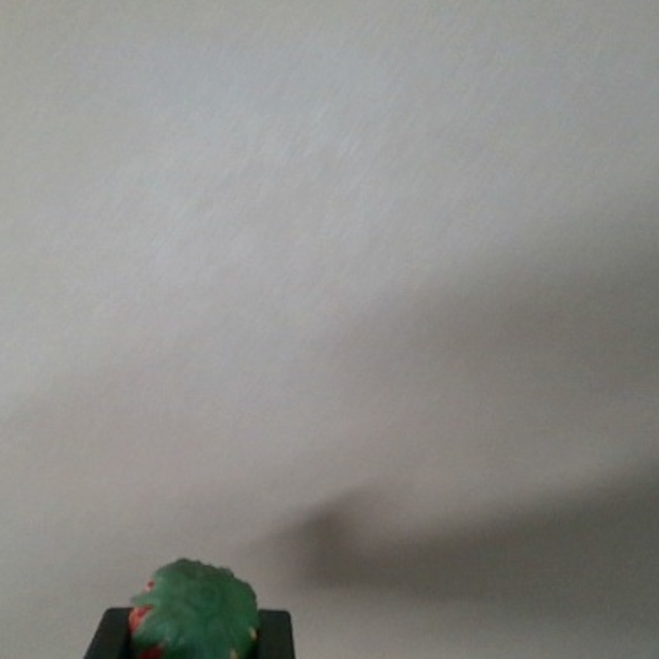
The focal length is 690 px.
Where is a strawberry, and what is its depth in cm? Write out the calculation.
Location: (195, 619)
Endpoints: (131, 638), (255, 638)
Size in the image = 255 - 131 = 124 px
Actual size: about 2.6 cm
Distance = focal length * actual size / size in the image = 690 * 2.6 / 124 = 14.5 cm
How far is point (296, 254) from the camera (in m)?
0.193
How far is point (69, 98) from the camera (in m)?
0.203
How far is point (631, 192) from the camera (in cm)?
16.5
